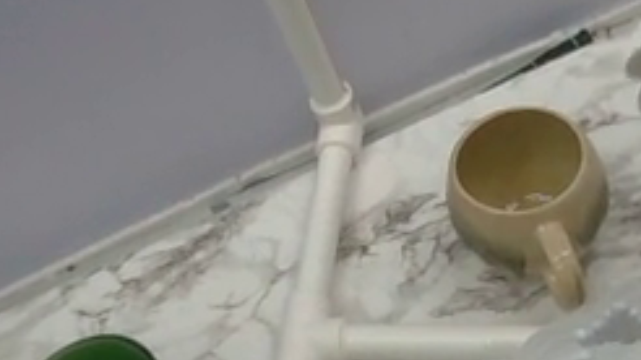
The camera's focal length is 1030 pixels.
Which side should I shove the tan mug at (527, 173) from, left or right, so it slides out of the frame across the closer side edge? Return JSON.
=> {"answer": "left"}
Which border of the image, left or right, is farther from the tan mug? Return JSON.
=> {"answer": "left"}
